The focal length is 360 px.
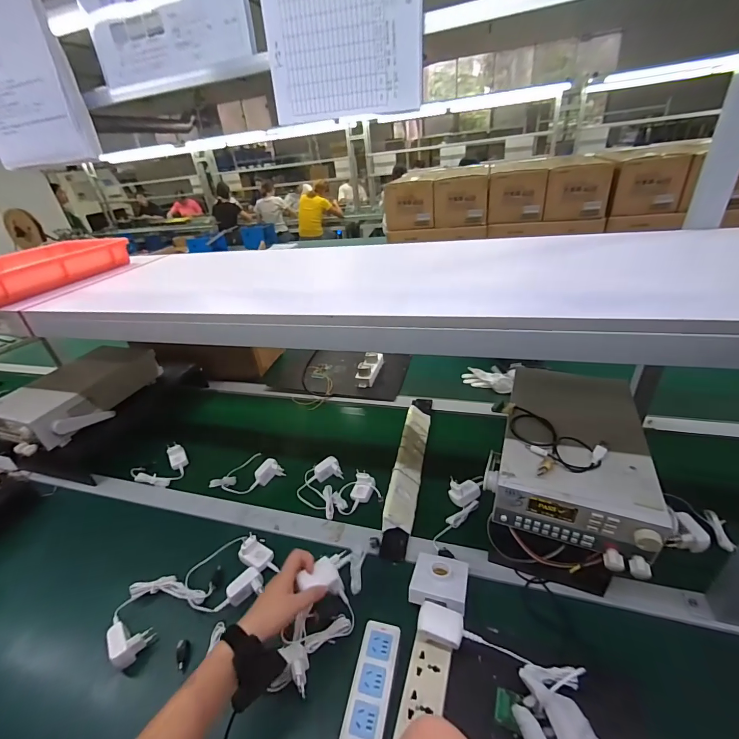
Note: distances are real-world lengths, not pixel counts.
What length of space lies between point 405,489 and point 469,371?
514 mm

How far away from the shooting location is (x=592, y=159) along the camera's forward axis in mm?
2122

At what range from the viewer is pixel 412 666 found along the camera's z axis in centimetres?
49.0

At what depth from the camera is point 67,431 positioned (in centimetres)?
87.1

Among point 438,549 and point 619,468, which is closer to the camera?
point 619,468

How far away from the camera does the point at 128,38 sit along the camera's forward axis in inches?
23.50

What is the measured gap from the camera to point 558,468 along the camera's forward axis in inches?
21.42

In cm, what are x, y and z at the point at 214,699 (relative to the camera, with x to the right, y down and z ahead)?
(-17.5, 37.3, 40.6)

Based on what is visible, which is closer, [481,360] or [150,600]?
[150,600]

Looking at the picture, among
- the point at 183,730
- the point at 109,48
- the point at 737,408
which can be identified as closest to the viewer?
the point at 183,730

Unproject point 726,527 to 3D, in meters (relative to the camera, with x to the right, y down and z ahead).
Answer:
(0.633, 0.280, 0.638)

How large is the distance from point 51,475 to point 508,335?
1.298 metres

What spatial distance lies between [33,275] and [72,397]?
0.307 m

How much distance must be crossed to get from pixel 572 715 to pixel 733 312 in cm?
56.6

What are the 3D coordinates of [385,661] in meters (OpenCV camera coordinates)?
(0.023, 0.416, 0.512)

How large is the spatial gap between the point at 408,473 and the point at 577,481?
1.185 ft

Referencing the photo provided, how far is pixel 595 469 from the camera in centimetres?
54.7

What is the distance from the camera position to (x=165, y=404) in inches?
44.27

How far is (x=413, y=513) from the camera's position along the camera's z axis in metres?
0.738

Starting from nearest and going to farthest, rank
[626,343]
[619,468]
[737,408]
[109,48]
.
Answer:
[619,468] < [109,48] < [626,343] < [737,408]

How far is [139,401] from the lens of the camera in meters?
1.066

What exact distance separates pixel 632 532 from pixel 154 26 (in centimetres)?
103.9
